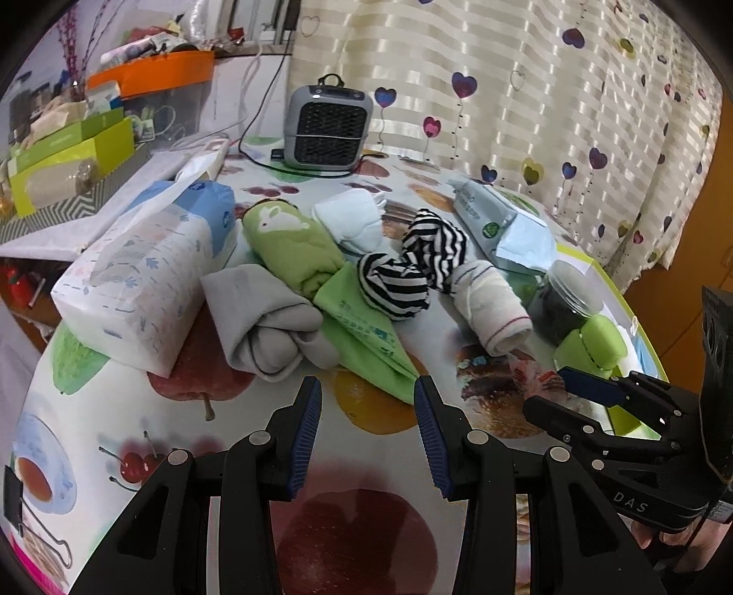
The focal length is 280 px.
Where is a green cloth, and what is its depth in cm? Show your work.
Pixel: (365, 338)
Endpoints: (329, 279), (398, 398)
Span in pixels = sqrt((398 - 329)^2 + (398 - 279)^2) = 138 px
Real span: about 8.4 cm
Depth = focal length * real span / span in pixels = 280 * 8.4 / 138 = 17.0 cm
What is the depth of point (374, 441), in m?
0.147
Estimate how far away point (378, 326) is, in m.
0.186
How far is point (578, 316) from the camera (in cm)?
20.0
